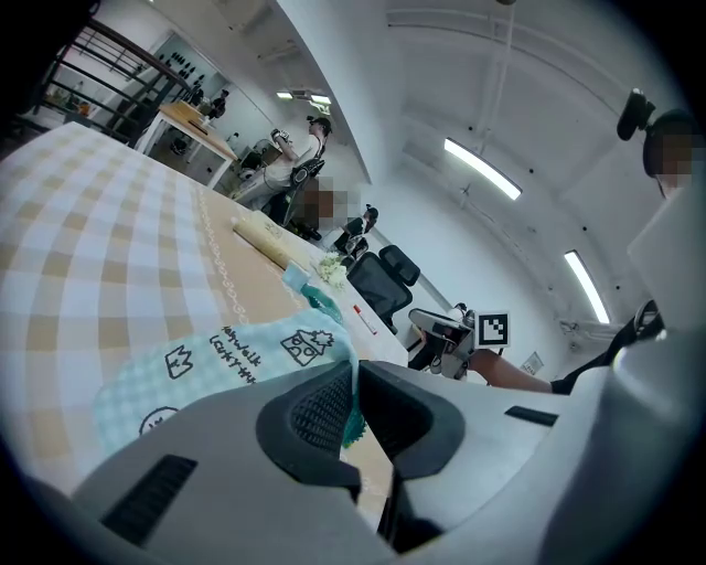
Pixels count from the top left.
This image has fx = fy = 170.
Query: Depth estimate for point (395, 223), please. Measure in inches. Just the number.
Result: 139.5
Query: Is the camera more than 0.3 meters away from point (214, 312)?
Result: nope
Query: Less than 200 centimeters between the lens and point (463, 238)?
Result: nope
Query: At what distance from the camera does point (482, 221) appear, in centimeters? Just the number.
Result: 295.2
